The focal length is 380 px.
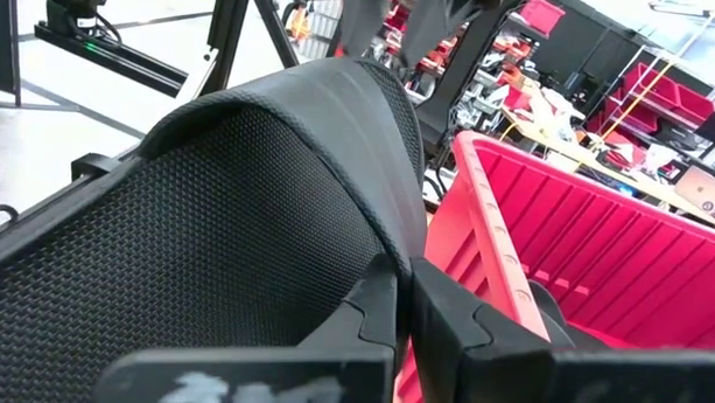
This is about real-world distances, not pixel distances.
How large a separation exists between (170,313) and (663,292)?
0.64 meters

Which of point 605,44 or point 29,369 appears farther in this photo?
point 605,44

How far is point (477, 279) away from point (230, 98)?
24.2 centimetres

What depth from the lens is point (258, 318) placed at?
13.5 cm

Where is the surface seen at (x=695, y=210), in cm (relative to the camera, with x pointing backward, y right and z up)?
(-248.7, 229.1, -6.3)

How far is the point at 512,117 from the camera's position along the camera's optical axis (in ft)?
7.39

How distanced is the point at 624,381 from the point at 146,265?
0.12 metres

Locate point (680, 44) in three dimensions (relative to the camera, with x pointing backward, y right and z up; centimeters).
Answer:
(-410.7, 358.7, 173.5)

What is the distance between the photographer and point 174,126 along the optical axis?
0.330 ft

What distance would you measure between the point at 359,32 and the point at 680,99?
5091 mm

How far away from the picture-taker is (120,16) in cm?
323.0

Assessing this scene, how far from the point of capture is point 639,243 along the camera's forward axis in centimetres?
47.9

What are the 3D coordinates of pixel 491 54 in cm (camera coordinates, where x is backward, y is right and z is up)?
(-205.0, 73.4, 80.3)

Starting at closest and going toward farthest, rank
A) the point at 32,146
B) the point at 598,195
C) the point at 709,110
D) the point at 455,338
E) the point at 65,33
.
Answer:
the point at 455,338 → the point at 598,195 → the point at 65,33 → the point at 32,146 → the point at 709,110

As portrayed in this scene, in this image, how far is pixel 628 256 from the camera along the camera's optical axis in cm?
49.2

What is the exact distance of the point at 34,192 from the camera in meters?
1.49

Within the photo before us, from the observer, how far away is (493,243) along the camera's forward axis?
24.8 cm

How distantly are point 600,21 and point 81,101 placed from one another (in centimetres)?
458.6

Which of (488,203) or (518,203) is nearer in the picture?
(488,203)

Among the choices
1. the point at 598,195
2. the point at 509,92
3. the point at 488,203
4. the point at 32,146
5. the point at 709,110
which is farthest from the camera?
the point at 709,110

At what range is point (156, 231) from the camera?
0.11m

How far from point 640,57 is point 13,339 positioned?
5308 mm

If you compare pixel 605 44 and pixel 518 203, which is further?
pixel 605 44
